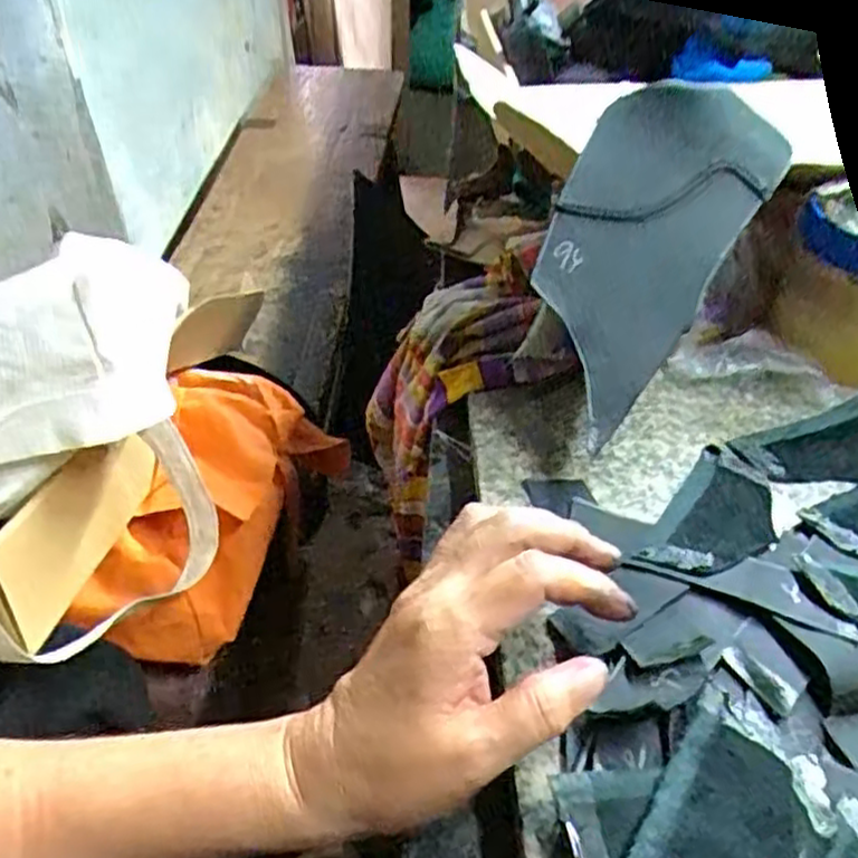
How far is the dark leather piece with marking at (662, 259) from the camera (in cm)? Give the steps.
Opposite edges: (786, 139), (589, 451)
True span ~ 17.4 cm
Span in the image = sqrt((786 - 589)**2 + (451 - 139)**2) = 369 px
Focal length ~ 820 px
Depth = focal length * true span / span in the image = 820 * 17.4 / 369 = 38.7 cm
